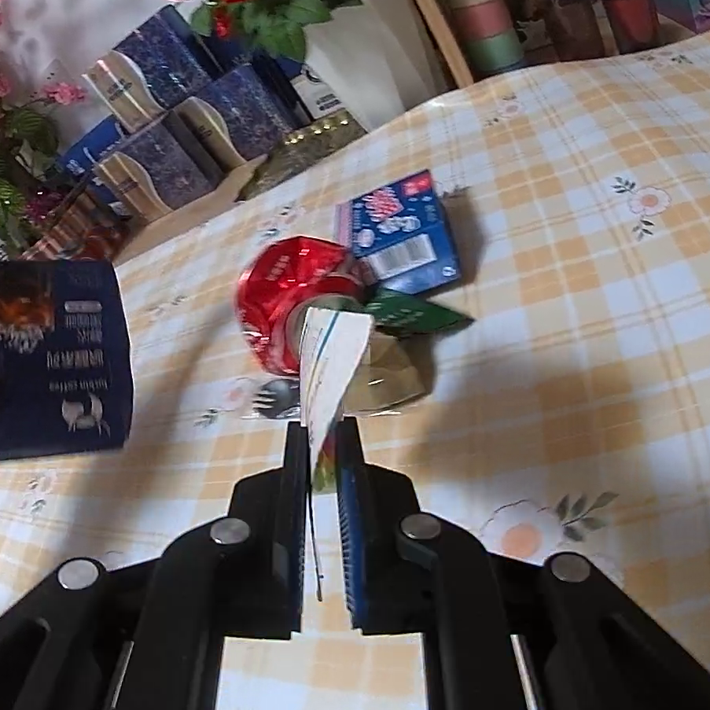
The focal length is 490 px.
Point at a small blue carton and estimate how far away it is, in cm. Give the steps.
Location: (396, 238)
Edge pixels: (355, 257), (448, 222)
Apparent span = √((448 − 355)² + (257 − 222)²) = 99 px
Real span ≈ 6.5 cm
Depth = focal length × real span / apparent span = 490 × 6.5 / 99 = 32.2 cm
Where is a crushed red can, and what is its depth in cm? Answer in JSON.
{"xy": [294, 293], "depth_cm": 29.9}
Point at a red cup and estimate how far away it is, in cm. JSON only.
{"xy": [628, 6], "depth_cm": 38.3}
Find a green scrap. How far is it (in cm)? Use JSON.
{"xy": [413, 313], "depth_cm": 26.7}
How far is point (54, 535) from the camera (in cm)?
33.8
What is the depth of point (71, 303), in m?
0.32
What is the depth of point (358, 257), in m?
0.32
